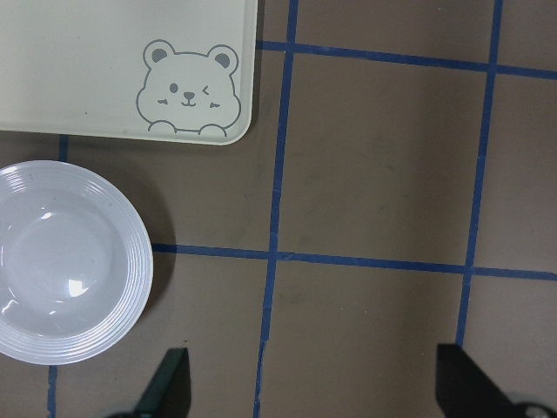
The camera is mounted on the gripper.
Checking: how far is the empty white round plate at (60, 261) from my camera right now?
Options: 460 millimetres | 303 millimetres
460 millimetres
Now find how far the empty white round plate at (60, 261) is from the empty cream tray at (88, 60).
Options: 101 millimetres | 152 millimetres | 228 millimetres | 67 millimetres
228 millimetres
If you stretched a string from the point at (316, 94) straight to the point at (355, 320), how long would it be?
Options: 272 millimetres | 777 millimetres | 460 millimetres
272 millimetres
